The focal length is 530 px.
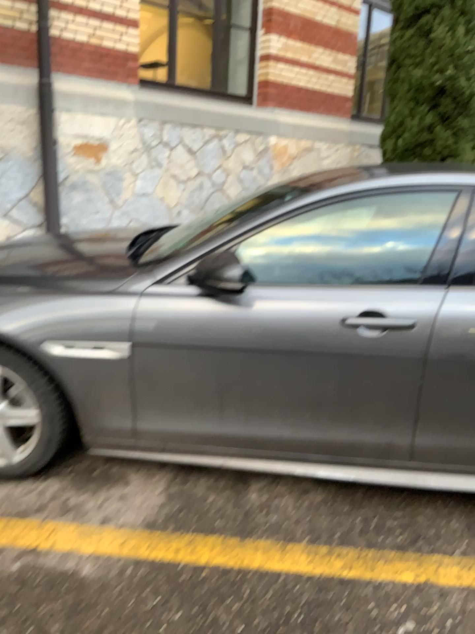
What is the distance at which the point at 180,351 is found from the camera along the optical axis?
203 cm

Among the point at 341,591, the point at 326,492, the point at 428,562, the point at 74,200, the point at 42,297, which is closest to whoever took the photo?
the point at 341,591

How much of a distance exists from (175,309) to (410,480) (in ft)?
3.75

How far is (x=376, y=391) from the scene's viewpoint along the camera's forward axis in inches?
78.3

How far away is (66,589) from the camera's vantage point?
5.77ft

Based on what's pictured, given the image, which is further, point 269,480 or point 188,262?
point 269,480

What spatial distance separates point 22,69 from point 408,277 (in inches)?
151

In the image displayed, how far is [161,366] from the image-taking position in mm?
2055

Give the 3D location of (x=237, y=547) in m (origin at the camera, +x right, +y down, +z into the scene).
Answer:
(0.00, 0.89, 1.98)

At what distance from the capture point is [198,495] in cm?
227

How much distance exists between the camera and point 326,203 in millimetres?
2086

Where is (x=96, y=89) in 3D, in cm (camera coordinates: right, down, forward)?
(-127, -200, 482)

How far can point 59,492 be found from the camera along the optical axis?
2250mm

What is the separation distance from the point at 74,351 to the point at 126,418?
345 mm

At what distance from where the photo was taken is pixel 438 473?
6.84 feet

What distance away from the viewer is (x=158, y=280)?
2082 millimetres

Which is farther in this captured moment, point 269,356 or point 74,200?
point 74,200

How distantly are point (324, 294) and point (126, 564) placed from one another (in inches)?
47.3

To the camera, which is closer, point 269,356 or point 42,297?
point 269,356

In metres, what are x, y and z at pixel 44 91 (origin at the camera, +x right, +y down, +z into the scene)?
(-1.59, -1.81, 4.40)

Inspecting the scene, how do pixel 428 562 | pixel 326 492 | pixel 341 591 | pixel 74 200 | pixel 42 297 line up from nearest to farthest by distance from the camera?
pixel 341 591 < pixel 428 562 < pixel 42 297 < pixel 326 492 < pixel 74 200

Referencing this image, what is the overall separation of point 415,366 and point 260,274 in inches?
26.1

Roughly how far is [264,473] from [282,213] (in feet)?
3.75
